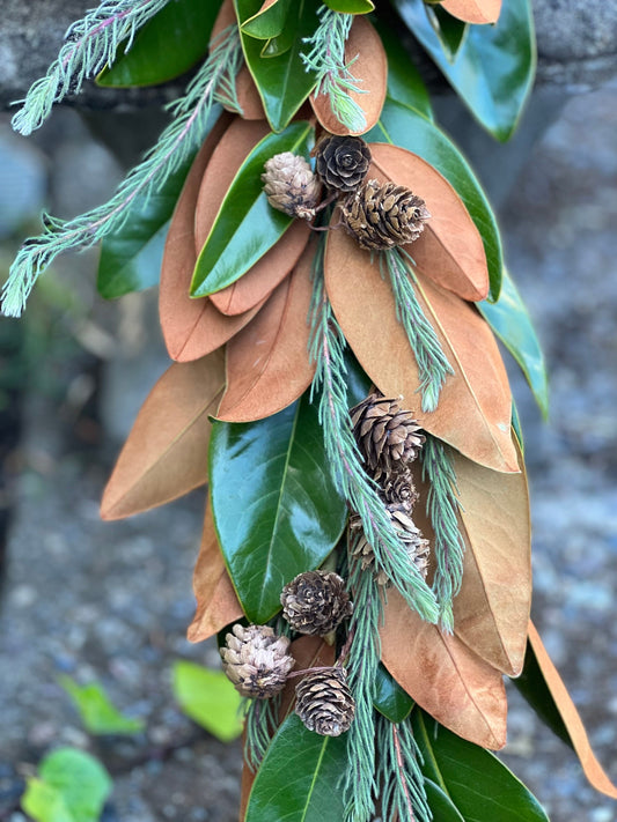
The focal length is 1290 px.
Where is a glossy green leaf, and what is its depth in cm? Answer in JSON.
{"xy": [272, 502], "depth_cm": 51.8}
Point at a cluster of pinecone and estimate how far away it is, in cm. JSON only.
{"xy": [390, 474], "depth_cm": 49.7}
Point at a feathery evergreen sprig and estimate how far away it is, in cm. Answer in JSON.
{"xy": [351, 453], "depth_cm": 49.0}
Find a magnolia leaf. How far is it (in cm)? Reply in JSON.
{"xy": [397, 363], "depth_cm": 51.2}
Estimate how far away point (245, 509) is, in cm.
51.6
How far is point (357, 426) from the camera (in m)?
0.497
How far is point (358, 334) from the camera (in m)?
0.516
